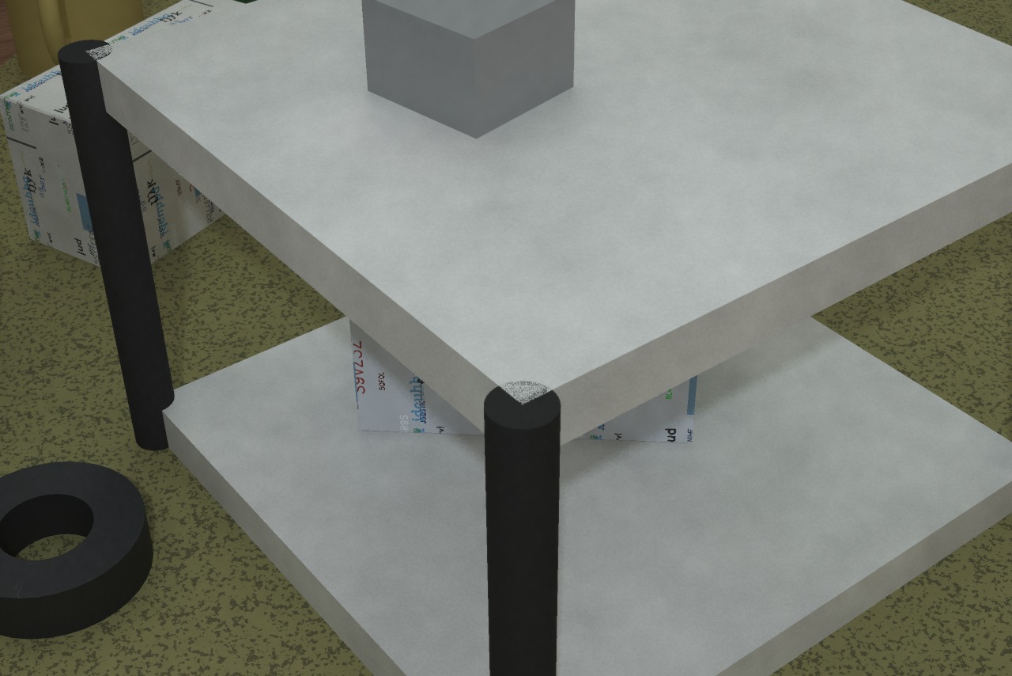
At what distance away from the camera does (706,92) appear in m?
0.45

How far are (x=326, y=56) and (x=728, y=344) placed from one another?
175 millimetres

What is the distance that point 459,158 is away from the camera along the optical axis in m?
0.42

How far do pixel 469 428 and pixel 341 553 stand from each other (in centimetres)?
7.2

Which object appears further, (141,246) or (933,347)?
(933,347)

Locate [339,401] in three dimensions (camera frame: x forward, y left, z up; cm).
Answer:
(55.9, 6.2, -2.4)

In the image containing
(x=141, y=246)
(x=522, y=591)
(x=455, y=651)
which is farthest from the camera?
(x=141, y=246)

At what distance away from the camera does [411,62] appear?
434mm

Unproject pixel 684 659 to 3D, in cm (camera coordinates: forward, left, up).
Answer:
(45.7, -5.4, -9.8)

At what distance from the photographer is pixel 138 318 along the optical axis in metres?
0.53

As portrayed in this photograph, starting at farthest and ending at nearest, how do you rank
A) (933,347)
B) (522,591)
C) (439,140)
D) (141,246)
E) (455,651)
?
(933,347) → (141,246) → (455,651) → (439,140) → (522,591)

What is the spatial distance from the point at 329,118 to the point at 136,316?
0.430 ft

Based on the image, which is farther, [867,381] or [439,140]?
[867,381]

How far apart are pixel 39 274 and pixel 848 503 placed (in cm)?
36.4

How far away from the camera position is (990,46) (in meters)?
0.47

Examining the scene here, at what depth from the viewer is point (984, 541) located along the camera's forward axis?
523 millimetres

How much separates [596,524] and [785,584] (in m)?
0.07

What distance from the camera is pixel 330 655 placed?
48.4 cm

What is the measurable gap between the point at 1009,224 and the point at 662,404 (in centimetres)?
24.8

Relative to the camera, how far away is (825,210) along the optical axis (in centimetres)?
39.7

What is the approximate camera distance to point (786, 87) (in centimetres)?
45.3

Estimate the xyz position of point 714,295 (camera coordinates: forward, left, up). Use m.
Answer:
(0.366, -0.051, 0.010)
